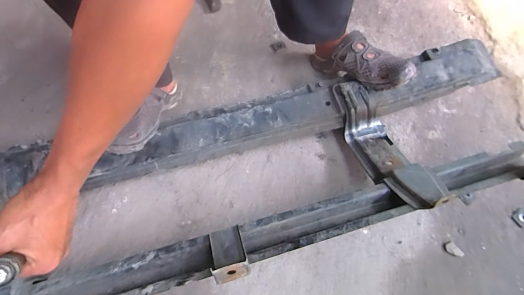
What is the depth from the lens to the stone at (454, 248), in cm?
57.8
